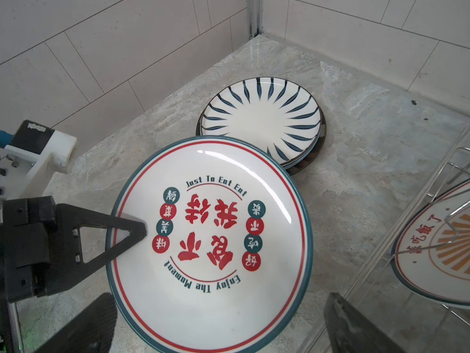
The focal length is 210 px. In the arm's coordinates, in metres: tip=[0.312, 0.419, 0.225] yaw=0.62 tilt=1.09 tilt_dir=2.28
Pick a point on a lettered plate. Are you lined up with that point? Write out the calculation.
Lettered plate: pixel (210, 242)
Going straight down, the gripper lands at: (234, 326)
Error right in the picture ≈ -0.020 m
Error up in the picture ≈ 0.068 m
Picture right, in the arm's axes = (cos(yaw), sin(yaw)) = (cos(0.62), sin(0.62)) = (0.814, 0.581)
Picture up, in the arm's axes = (-sin(yaw), cos(yaw)) = (-0.581, 0.814)
Move = error right × picture right + error up × picture up = -0.020 × (0.814, 0.581) + 0.068 × (-0.581, 0.814) = (-0.056, 0.044) m
Goal = tip + move = (0.312, 0.419) + (-0.056, 0.044) = (0.256, 0.463) m
Distance to move = √((-0.056)² + 0.044²) = 0.071 m
Lined up (within 0.02 m)? 0.071 ≥ 0.02, so no
